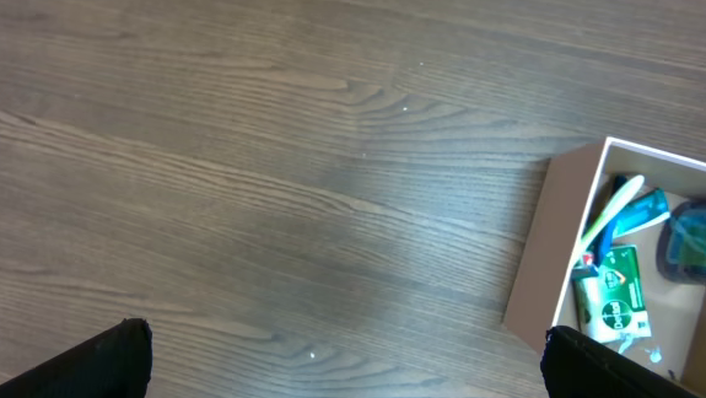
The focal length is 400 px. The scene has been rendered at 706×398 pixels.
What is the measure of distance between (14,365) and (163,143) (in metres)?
0.30

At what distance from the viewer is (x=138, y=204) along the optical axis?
44.8cm

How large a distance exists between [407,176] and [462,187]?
6.0 centimetres

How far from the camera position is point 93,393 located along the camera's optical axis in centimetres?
7.5

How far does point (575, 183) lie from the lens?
351 millimetres

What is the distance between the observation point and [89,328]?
44.3cm

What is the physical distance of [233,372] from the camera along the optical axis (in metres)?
0.43

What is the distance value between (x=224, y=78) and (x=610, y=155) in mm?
401

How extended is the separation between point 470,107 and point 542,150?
0.09 m

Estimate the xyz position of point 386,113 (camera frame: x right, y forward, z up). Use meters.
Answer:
(0.036, 0.438, 0.094)

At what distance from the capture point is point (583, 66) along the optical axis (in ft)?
1.40

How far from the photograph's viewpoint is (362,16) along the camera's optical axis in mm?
446

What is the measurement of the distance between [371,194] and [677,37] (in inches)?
14.52

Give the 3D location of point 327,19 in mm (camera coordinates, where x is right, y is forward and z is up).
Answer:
(-29, 448, 203)

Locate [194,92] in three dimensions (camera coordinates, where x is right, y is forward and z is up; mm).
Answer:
(-181, 453, 121)

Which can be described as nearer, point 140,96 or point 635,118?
point 635,118

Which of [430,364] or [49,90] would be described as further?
[49,90]

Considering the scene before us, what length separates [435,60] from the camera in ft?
1.44

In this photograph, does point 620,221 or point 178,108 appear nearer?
point 620,221

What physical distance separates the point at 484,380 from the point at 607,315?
0.14 metres

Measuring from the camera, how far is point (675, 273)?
1.277 ft
